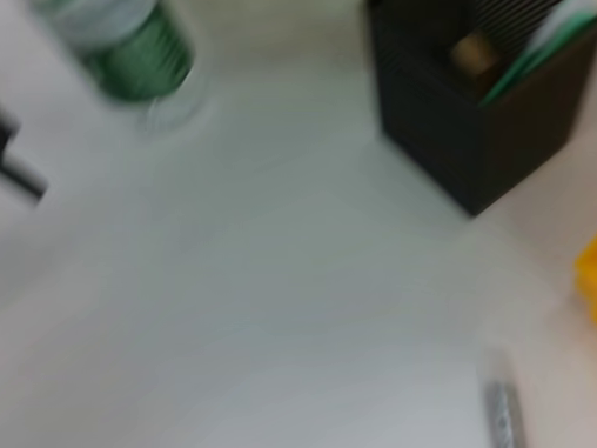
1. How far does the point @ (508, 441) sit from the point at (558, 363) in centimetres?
Somewhere around 4.3 cm.
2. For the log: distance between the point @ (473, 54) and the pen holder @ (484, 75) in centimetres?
Roughly 1.3 cm in a straight line.
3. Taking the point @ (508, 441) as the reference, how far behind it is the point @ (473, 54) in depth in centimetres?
Depth difference is 5.2 cm.
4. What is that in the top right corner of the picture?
It is a black, box-like container with a few things inside it.
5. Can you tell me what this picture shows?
It is a blurry view of a pale surface with a black open container holding some items, a clear and green object at the top left, a dark object at the left edge, a yellow object at the right edge and a thin grey object near the bottom.
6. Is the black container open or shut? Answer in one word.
Open
